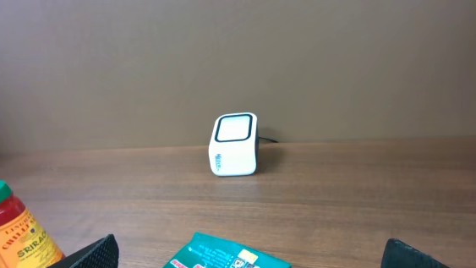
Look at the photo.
Would a sideways shift to the camera's right take the gripper toward or away from the bottle seen at (20,250)?
A: toward B: away from
=> B
From the wrist camera's view, if the gripper slides right, is it moving toward or away from the bottle seen at (20,250)?
A: toward B: away from
=> B
